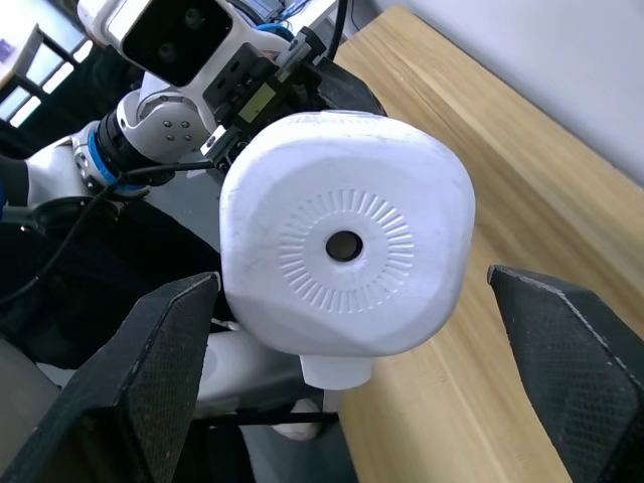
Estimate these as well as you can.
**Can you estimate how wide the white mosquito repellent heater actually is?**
5.9 centimetres

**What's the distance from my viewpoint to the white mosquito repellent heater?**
8.8 centimetres

